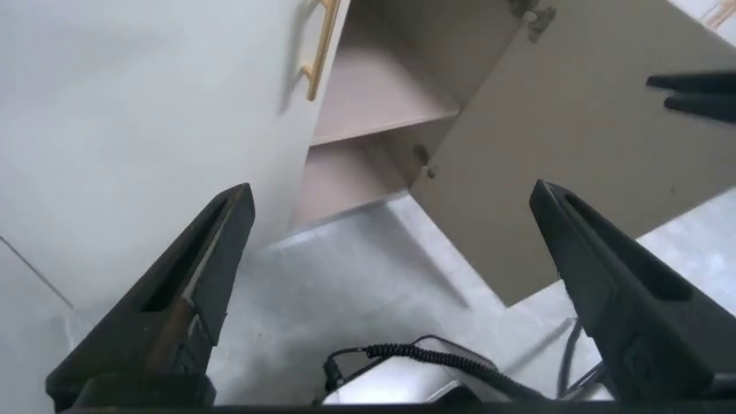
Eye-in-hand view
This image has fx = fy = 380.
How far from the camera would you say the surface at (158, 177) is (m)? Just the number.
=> 0.460
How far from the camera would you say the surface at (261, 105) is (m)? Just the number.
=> 0.450
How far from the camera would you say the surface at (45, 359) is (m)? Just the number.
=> 0.600
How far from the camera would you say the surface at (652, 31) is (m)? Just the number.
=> 0.506
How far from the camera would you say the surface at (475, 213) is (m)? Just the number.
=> 0.870
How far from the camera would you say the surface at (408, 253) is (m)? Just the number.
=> 1.057
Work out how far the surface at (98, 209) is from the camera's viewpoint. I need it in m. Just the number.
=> 0.453
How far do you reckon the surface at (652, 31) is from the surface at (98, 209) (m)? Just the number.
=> 0.764
